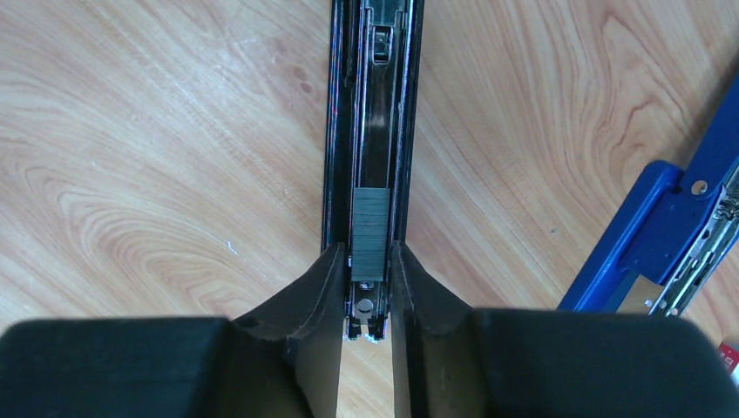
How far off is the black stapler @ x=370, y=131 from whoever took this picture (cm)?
The black stapler @ x=370, y=131 sits about 12.5 cm away.

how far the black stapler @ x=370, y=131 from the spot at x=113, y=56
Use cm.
They're about 9.7 cm apart.

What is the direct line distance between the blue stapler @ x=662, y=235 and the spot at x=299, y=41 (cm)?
About 16.7 cm.

